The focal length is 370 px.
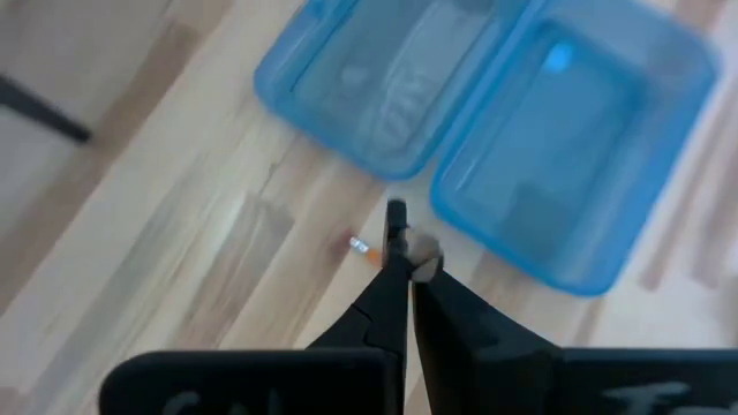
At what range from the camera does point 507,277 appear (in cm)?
27.2

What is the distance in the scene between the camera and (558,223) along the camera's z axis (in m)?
0.283

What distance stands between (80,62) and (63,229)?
0.388 ft

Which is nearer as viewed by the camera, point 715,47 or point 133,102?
point 133,102

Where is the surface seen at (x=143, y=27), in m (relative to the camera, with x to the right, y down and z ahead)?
(-0.167, -0.134, 0.269)

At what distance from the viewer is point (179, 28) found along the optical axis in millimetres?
272

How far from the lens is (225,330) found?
0.238 m

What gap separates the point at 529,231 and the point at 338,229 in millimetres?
143

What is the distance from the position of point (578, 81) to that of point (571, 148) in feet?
0.186

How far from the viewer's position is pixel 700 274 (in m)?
0.285

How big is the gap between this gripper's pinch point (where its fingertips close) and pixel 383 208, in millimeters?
158

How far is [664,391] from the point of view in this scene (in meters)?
0.036

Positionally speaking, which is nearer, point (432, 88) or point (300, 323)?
point (300, 323)

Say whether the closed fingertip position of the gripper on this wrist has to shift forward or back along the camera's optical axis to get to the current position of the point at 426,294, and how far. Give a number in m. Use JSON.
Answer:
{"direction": "back", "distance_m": 0.025}

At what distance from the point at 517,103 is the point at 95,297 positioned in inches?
12.81

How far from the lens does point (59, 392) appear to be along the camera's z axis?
219 mm

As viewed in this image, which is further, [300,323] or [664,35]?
[664,35]

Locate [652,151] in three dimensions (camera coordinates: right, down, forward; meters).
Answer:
(0.222, -0.047, 0.294)

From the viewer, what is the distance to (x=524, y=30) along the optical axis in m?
0.288

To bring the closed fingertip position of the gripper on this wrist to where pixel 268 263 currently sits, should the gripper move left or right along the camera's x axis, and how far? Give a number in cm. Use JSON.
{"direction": "left", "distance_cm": 8.0}

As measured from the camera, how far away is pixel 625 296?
0.905 feet

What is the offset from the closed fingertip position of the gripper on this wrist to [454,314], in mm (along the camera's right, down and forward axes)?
(5, 1, -39)

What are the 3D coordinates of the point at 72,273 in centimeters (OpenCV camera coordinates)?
(-18.9, 4.0, 23.2)

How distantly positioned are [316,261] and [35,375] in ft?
0.581

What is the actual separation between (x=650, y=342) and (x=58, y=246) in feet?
1.348
